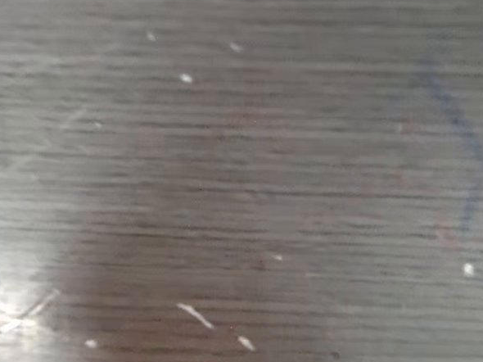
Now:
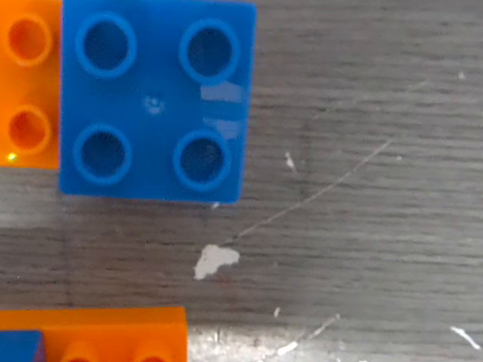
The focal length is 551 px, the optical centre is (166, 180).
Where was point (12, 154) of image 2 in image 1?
out of view
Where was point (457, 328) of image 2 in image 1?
[184, 305]
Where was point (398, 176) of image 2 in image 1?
[99, 144]
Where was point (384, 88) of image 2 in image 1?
[72, 51]
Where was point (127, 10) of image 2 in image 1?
out of view
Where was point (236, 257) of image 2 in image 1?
out of view
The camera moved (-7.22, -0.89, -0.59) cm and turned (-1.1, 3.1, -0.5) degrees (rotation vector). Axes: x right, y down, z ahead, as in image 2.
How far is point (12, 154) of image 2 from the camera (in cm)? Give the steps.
Match in image 1: out of view, so can't triangulate
Estimated depth ≈ 11.0 cm
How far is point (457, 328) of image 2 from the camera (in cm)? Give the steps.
Match in image 1: (184, 305)
Lens distortion: small, but non-square pixels can throw off triangulation
Estimated depth ≈ 13.1 cm
